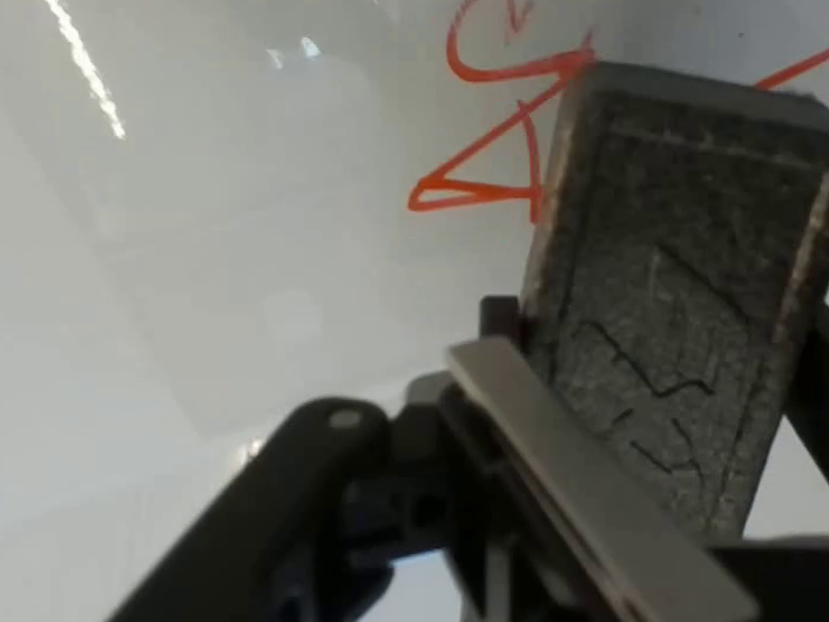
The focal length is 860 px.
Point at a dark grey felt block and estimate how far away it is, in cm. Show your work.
Location: (680, 269)
Edges: (531, 247), (805, 335)
Size in pixels = √((805 - 531)² + (335 - 247)²) = 288 px
Real size ≈ 4.7 cm
Depth = focal length × real size / size in pixels = 860 × 4.7 / 288 = 14.0 cm
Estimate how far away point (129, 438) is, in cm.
26.8
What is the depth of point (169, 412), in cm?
26.5
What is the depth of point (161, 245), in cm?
23.8
